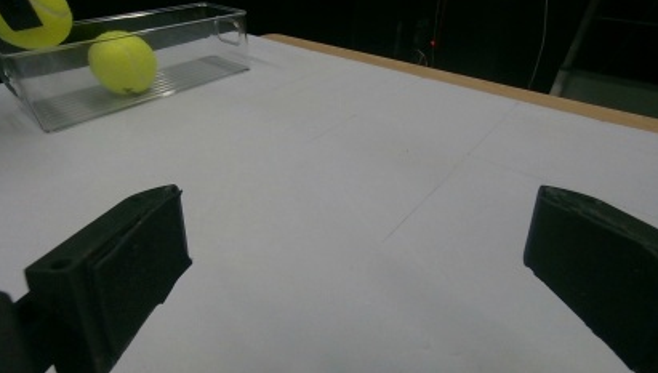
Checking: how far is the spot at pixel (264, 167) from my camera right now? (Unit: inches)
~11.1 in

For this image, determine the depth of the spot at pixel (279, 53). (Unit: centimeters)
~53.3 cm

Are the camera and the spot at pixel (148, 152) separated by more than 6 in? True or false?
True

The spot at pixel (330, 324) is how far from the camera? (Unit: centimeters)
~17.0 cm

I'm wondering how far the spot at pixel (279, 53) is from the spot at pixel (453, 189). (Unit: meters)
~0.383 m

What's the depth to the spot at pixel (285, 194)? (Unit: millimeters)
~252 mm

